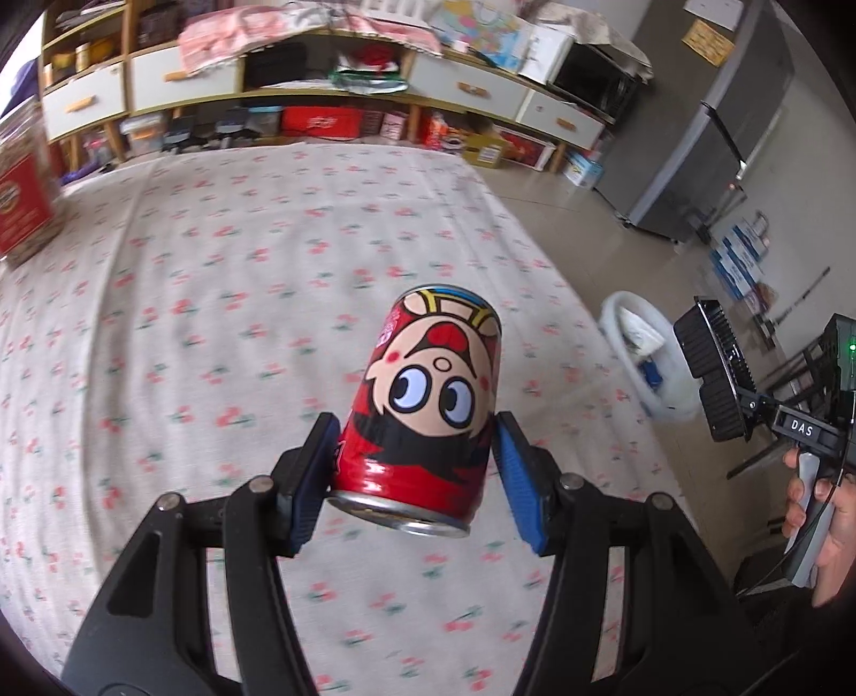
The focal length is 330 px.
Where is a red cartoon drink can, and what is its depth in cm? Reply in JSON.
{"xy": [428, 407], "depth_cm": 8.9}
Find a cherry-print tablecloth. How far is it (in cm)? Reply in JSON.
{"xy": [214, 322], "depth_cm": 17.9}
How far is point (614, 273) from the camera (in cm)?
102.8
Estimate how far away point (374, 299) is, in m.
0.222
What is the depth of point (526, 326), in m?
0.246
